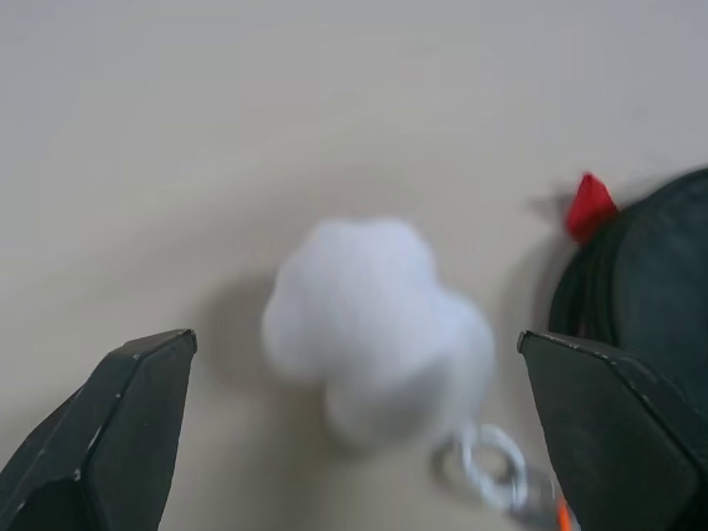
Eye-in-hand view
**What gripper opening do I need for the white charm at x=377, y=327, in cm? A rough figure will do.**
Roughly 4 centimetres.

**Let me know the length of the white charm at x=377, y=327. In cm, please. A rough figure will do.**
Roughly 7 centimetres.

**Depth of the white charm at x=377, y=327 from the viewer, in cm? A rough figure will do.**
Roughly 12 centimetres.

